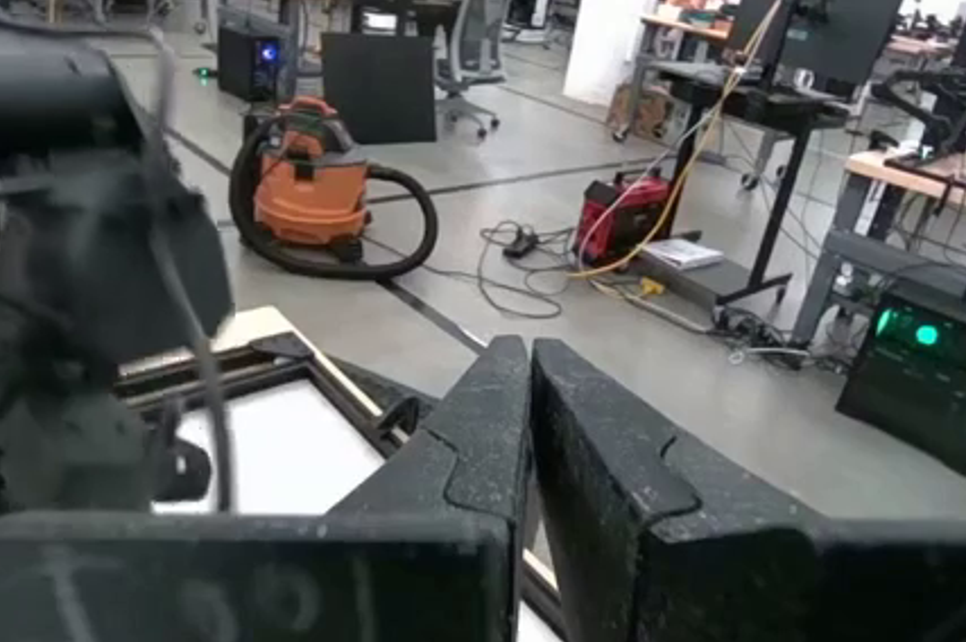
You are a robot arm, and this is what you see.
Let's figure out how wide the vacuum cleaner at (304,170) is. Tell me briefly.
The vacuum cleaner at (304,170): about 0.65 m.
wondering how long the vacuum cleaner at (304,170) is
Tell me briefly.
About 1.00 m.
